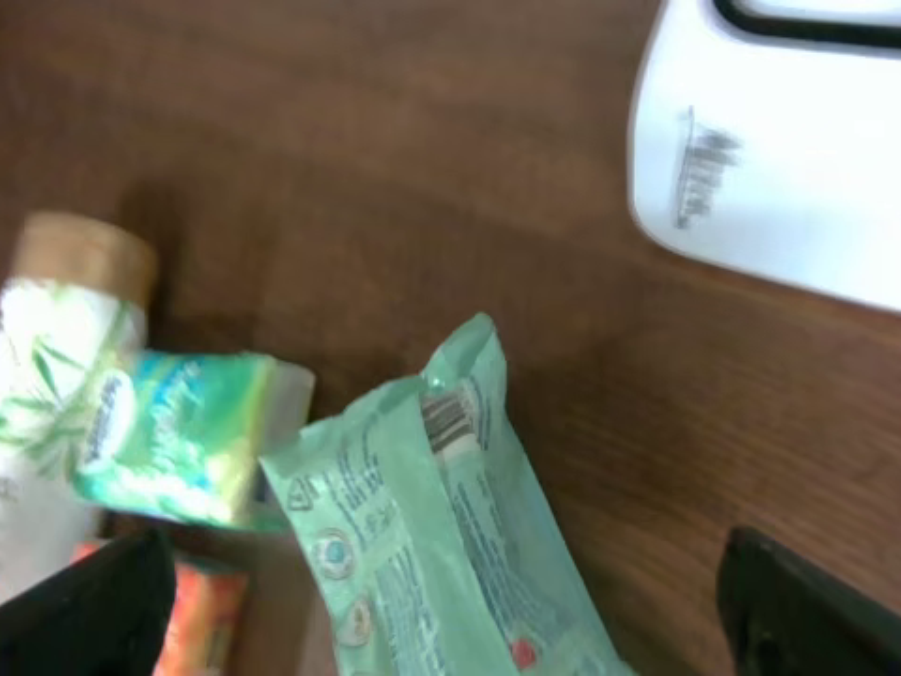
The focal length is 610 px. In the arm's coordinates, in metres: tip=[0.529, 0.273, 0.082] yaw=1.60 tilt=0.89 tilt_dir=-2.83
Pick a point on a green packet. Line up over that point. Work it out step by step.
Green packet: pixel (404, 485)
Spot straight below the gripper: (497, 571)
Offset right in the picture ≈ -0.021 m
Offset up in the picture ≈ 0.019 m
Picture right, in the arm's axes = (cos(yaw), sin(yaw)) = (cos(1.60), sin(1.60)) = (-0.029, 1.000)
Picture up, in the arm's axes = (-sin(yaw), cos(yaw)) = (-1.000, -0.029)
Move = offset right * picture right + offset up * picture up = -0.021 * (-0.029, 1.000) + 0.019 * (-1.000, -0.029) = (-0.018, -0.022) m
Goal = tip + move = (0.529, 0.273) + (-0.018, -0.022) = (0.511, 0.251) m
Length of the move = sqrt((-0.018)^2 + (-0.022)^2) = 0.028 m
Lined up already (within 0.02 m)? 0.028 >= 0.02, so no
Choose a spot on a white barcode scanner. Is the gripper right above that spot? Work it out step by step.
White barcode scanner: pixel (839, 119)
Spot straight below the gripper: (497, 571)
Offset right in the picture ≈ 0.080 m
Offset up in the picture ≈ 0.087 m
Picture right, in the arm's axes = (cos(yaw), sin(yaw)) = (cos(1.60), sin(1.60)) = (-0.029, 1.000)
Picture up, in the arm's axes = (-sin(yaw), cos(yaw)) = (-1.000, -0.029)
Move = offset right * picture right + offset up * picture up = 0.080 * (-0.029, 1.000) + 0.087 * (-1.000, -0.029) = (-0.089, 0.077) m
Goal = tip + move = (0.529, 0.273) + (-0.089, 0.077) = (0.440, 0.350) m
Length of the move = sqrt((-0.089)^2 + 0.077^2) = 0.118 m
Lined up (within 0.02 m)? 0.118 >= 0.02, so no
